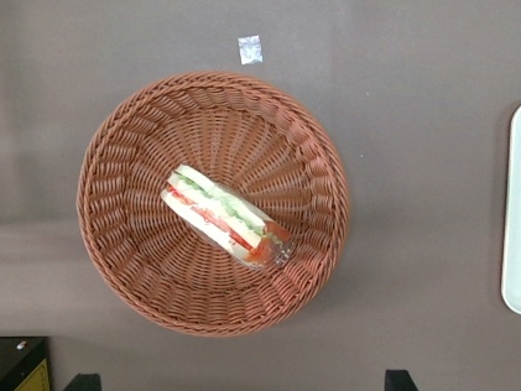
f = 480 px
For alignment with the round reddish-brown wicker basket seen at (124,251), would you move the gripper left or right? For the round reddish-brown wicker basket seen at (124,251), it's left.
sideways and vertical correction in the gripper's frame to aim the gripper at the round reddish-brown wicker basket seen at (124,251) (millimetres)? In gripper coordinates, pointing the fingers straight at the round reddish-brown wicker basket seen at (124,251) calls for a shift of 163 millimeters left and 70 millimeters down.
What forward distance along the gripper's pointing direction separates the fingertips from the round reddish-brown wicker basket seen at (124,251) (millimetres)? Roughly 390 millimeters ahead of the tips.
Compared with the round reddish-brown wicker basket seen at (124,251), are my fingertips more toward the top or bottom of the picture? The fingertips are nearer the bottom of the picture than the round reddish-brown wicker basket seen at (124,251).
